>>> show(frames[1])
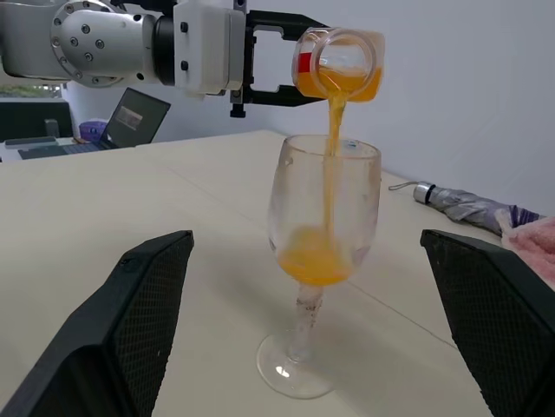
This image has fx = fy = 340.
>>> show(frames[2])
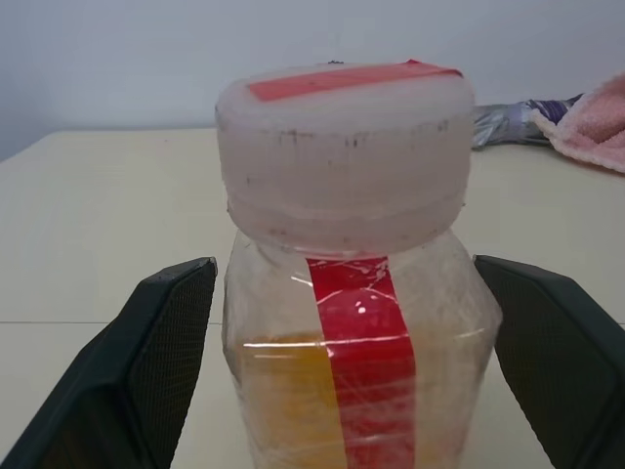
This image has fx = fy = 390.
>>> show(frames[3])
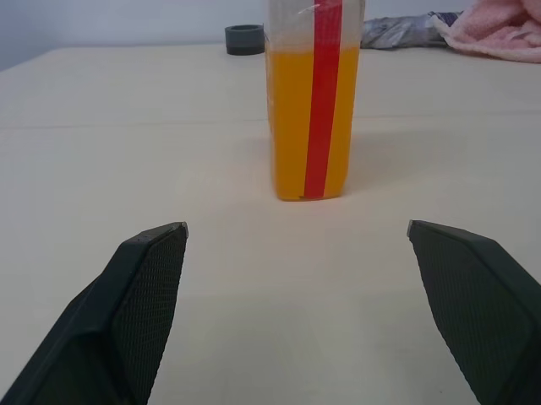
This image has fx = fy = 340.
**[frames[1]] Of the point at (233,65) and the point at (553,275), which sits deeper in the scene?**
point at (553,275)

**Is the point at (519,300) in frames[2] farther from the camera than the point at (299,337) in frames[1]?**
Nope

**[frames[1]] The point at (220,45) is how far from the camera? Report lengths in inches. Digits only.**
8.3

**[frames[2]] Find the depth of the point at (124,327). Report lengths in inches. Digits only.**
2.5

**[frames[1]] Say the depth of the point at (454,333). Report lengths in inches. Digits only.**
3.4

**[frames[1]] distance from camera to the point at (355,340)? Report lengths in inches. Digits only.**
11.6

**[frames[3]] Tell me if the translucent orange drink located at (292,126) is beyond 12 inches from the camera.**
Nope

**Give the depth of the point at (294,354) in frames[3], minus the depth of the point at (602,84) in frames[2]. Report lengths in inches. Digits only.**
-11.8

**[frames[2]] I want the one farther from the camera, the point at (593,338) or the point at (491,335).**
point at (491,335)

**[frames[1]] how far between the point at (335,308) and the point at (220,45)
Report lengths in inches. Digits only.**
9.9

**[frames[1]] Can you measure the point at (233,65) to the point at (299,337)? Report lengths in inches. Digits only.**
8.1

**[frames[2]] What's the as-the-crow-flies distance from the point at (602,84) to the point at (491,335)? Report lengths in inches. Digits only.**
18.8

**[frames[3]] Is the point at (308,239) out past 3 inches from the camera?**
Yep

